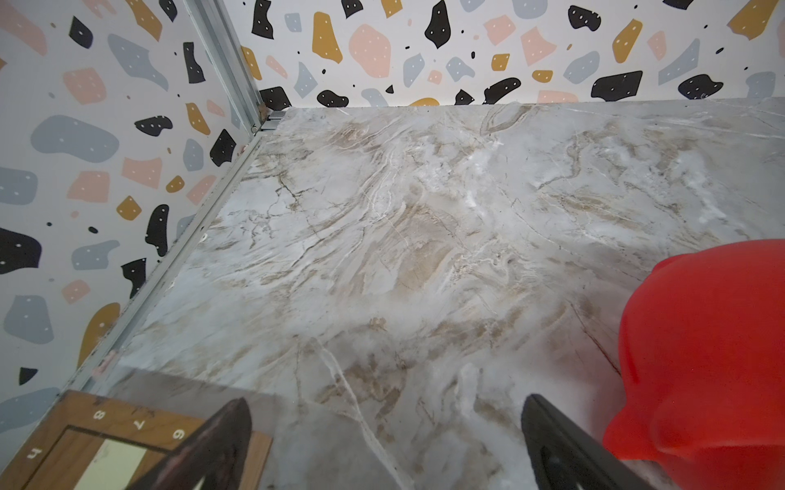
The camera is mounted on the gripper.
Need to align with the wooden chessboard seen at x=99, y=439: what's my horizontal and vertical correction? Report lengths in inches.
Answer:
Left: 5.9 inches / down: 2.2 inches.
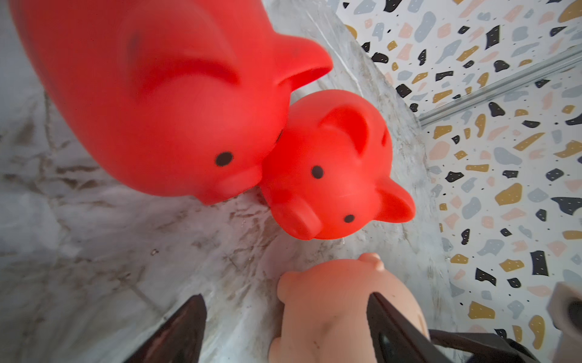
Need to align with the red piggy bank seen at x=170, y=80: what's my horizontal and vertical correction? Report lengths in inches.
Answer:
Left: 1.3 inches / up: 3.4 inches.
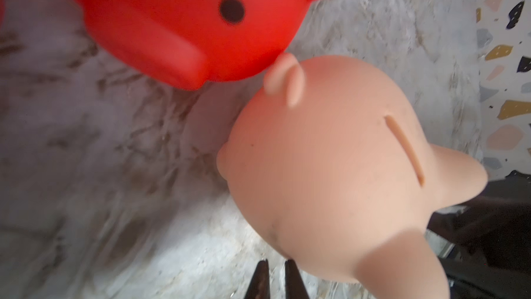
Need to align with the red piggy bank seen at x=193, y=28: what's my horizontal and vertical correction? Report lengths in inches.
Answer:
Left: 1.0 inches / up: 3.7 inches.
